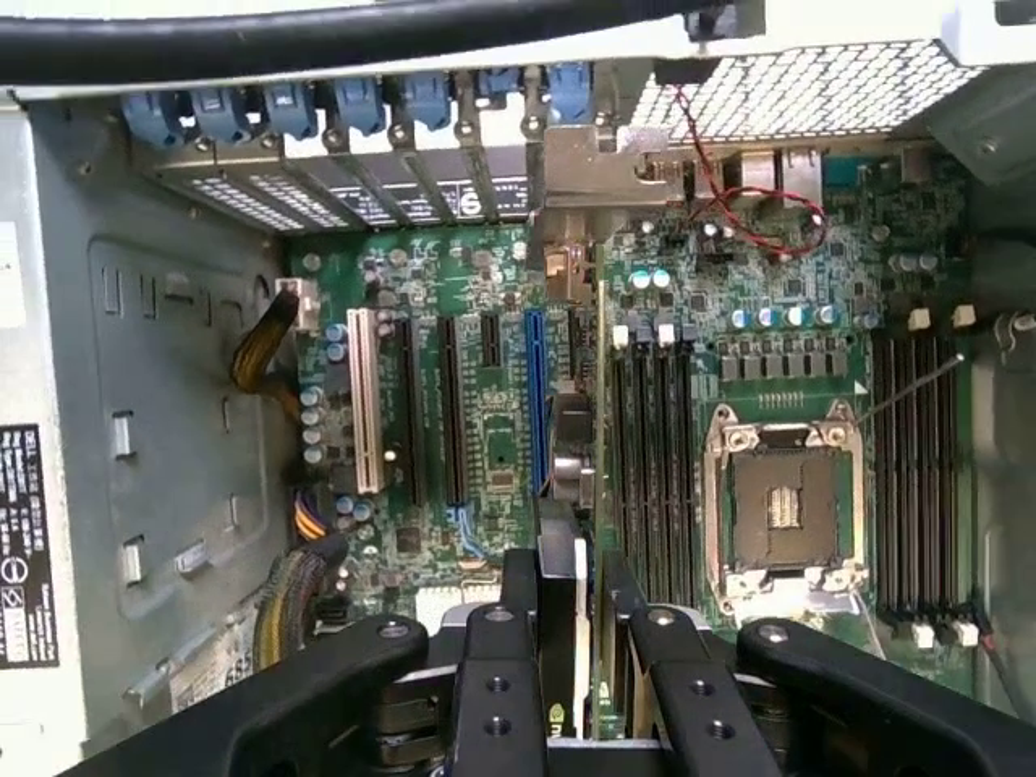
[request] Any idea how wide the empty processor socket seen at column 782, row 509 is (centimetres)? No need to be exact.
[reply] 8 centimetres wide.
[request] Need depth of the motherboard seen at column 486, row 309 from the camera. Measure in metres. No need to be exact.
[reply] Its depth is about 0.31 metres.
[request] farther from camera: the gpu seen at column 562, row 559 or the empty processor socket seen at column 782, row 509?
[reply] The empty processor socket is the more distant one.
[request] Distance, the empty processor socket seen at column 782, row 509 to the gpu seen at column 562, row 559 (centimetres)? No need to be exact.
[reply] Estimated: 21 centimetres.
